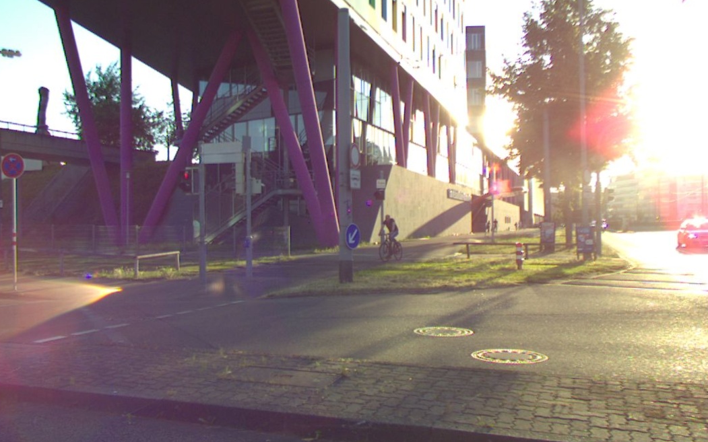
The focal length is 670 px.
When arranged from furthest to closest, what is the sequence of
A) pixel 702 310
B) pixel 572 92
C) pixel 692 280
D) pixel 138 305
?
pixel 572 92 > pixel 692 280 > pixel 138 305 > pixel 702 310

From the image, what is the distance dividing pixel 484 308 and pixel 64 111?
58.0 m

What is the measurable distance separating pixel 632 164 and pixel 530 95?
5.77m

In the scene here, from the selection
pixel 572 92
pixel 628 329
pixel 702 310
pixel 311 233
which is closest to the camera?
pixel 628 329

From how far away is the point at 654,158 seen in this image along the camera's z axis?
1294 inches

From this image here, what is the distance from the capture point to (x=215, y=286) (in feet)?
54.3

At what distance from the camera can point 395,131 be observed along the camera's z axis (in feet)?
154

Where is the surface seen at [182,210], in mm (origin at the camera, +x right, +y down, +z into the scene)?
(-11928, -665, 45546)

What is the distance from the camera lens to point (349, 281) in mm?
15753

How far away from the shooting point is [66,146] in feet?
146

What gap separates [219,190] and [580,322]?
3129 centimetres

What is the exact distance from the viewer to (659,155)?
33.1 metres

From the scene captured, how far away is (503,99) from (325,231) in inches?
428

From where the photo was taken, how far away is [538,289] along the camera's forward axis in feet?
43.8

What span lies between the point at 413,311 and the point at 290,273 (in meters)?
10.3

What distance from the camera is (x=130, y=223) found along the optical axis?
129ft

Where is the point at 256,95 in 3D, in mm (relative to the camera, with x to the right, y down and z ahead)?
(-5549, -6909, 37549)

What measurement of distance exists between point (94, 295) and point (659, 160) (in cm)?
2708

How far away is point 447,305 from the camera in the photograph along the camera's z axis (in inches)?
435

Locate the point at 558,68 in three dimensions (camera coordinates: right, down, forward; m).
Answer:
(9.11, -6.67, 31.46)

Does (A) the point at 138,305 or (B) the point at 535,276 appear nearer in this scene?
(A) the point at 138,305

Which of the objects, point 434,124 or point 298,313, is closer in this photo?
point 298,313

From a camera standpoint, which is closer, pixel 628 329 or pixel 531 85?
pixel 628 329
